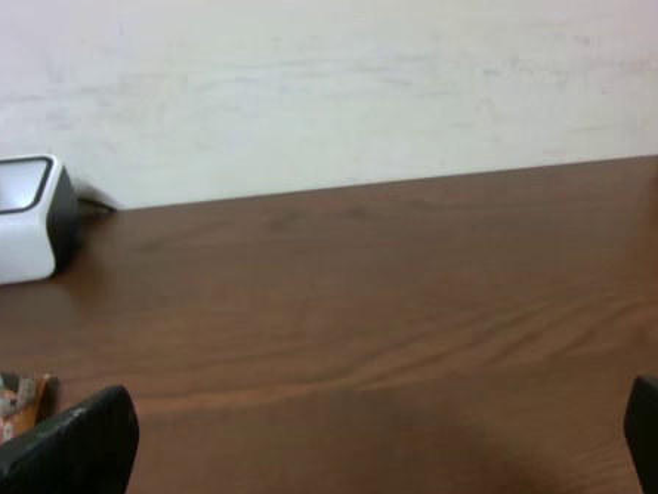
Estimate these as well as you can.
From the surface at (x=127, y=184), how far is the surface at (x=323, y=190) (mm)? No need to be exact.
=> 233 mm.
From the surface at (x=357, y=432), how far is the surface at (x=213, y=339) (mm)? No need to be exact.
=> 146 mm.
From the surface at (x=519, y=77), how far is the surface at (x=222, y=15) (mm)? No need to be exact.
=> 353 mm.
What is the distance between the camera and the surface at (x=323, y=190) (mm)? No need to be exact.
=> 618 mm.
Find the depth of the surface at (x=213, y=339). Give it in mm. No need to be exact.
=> 381 mm.
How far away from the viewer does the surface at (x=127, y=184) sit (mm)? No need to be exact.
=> 597 mm.
